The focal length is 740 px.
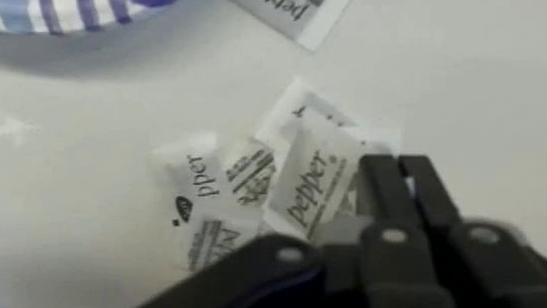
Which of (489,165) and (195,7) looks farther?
(489,165)

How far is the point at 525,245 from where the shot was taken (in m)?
0.13

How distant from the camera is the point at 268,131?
25.6 cm

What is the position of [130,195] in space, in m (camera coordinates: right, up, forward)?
(-0.051, -0.015, 0.266)

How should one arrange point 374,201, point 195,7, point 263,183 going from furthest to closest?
point 263,183 → point 195,7 → point 374,201

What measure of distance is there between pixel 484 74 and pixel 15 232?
17.6 cm

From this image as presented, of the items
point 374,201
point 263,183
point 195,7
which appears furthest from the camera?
point 263,183

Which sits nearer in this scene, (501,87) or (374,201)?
(374,201)

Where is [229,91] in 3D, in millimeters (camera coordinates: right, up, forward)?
(-15, 21, 252)

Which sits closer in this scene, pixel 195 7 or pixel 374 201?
pixel 374 201

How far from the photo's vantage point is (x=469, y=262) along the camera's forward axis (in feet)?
0.40

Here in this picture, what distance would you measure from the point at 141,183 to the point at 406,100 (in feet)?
0.32

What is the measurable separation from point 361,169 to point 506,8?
11.1 centimetres

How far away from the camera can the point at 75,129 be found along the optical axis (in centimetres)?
25.7

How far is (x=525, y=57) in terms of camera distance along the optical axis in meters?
0.25

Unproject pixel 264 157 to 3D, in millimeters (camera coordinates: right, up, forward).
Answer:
(-3, -1, 259)

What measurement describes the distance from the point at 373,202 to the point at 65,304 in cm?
17.6

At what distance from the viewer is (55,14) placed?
205 millimetres

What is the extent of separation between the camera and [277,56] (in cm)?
24.7

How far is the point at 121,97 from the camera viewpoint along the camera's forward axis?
25.2 cm

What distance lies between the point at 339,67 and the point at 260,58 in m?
0.03

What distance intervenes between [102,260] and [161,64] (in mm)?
80

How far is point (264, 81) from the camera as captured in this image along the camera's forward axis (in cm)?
25.0
